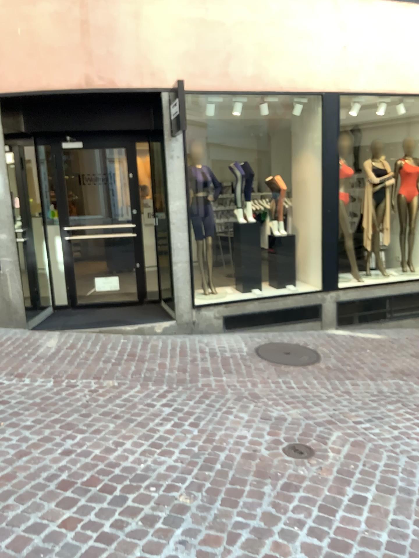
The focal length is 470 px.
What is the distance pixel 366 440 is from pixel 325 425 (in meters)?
0.31

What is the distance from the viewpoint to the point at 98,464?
2.66 m

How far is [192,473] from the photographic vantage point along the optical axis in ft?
8.56

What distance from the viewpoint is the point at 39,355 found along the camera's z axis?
4.58 meters

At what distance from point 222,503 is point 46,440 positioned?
1.23 m

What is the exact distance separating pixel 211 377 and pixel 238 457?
1505mm

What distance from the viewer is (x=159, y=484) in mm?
2482

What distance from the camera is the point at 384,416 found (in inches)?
139

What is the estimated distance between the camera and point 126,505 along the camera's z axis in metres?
2.28

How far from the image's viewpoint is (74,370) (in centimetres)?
423

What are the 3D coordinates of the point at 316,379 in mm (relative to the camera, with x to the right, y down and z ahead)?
(989, 952, 4387)

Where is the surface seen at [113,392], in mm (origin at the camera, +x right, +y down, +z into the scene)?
(-780, 927, 3787)

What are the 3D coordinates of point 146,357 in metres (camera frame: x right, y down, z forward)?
(-0.65, 0.82, 4.79)

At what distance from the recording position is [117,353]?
15.9 feet

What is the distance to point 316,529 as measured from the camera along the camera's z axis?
84.9 inches

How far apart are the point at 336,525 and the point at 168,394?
1.87 metres
